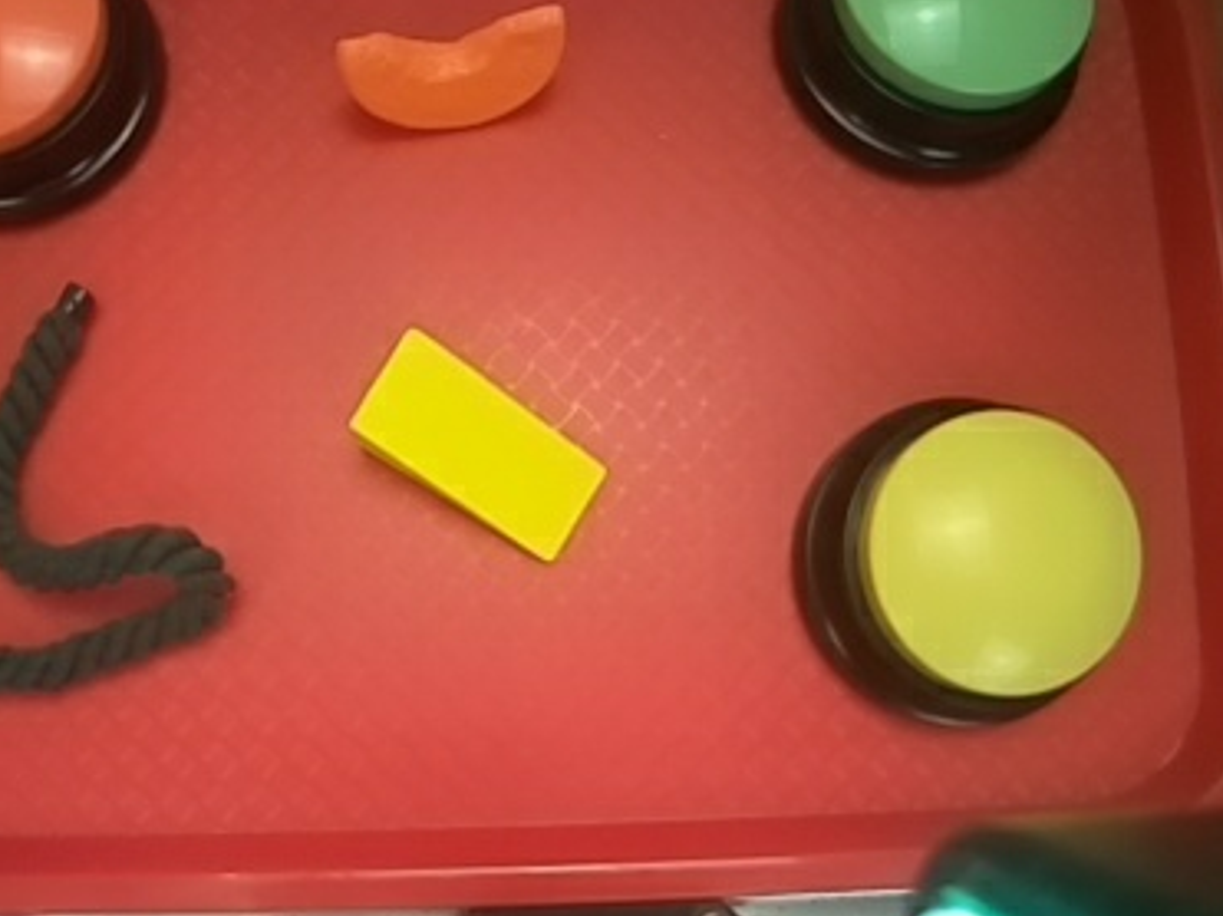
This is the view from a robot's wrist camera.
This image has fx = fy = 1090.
To grasp the yellow wedge block, what opening width is needed (centimeters)? A rough figure will do. Answer in a sentence.
Answer: I'd say 3 cm.
how big is the yellow wedge block lengthwise
(Unit: centimeters) A rough figure will do. Tell me briefly.
Answer: 6 cm.
the depth at the red tray (centimeters)? A rough figure will do. Tell me briefly.
Answer: About 29 cm from the camera.
I want to know how far the yellow button is from the camera. (Unit: centimeters) A rough figure will do. Tell me briefly.
Answer: Roughly 26 cm.
